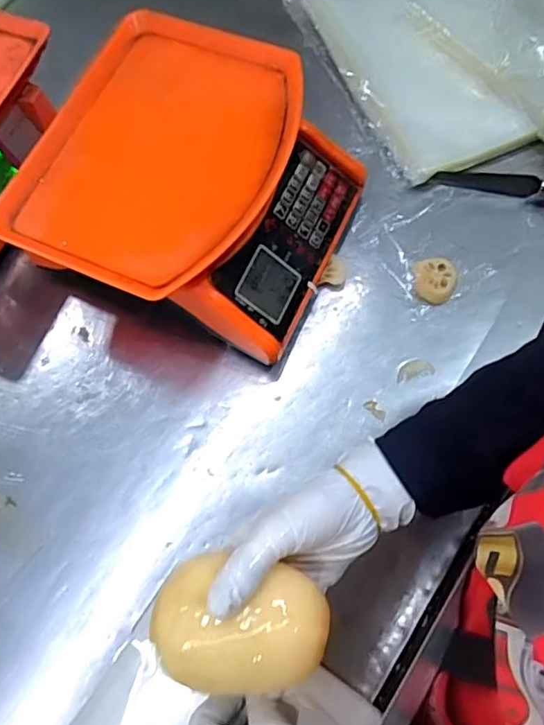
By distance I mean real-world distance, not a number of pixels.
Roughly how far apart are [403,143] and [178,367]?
0.342 m

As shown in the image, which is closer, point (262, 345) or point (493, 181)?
point (262, 345)

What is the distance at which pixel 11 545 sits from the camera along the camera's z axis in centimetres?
50.2

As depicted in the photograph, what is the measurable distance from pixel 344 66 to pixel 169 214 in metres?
0.323

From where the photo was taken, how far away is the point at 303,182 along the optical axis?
1.854 ft

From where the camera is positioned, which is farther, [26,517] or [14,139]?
[14,139]

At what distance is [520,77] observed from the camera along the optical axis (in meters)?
0.615

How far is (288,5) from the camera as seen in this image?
69.7 cm

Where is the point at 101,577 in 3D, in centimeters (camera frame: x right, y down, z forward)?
(-15.6, 19.7, 48.7)

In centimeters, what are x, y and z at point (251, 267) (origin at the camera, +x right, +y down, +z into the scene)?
(-2.0, -9.0, 53.2)

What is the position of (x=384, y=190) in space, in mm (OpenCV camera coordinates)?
(124, -189, 625)

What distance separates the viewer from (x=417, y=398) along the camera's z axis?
54.5 cm

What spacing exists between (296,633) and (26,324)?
441 millimetres

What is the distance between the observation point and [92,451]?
53.4 cm

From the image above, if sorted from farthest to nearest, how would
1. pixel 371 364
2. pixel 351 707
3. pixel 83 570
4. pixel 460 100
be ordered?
1. pixel 460 100
2. pixel 371 364
3. pixel 83 570
4. pixel 351 707

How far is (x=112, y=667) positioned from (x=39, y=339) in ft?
1.104

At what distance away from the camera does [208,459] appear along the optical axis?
52.7 cm

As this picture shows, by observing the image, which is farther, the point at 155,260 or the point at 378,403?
the point at 378,403

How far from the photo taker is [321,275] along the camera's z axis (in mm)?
588

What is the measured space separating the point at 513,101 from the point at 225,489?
511 millimetres

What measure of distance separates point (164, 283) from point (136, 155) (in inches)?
5.97

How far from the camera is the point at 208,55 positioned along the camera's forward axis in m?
0.559

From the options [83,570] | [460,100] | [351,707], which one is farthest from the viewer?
[460,100]
